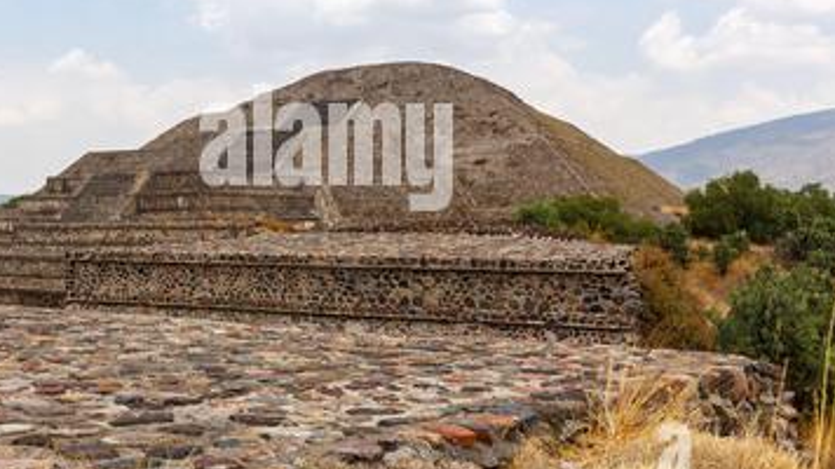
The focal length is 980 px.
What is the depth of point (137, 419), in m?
4.44
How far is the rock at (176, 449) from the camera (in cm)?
376.2
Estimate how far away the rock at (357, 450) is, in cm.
370.7
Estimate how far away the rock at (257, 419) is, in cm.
446.1
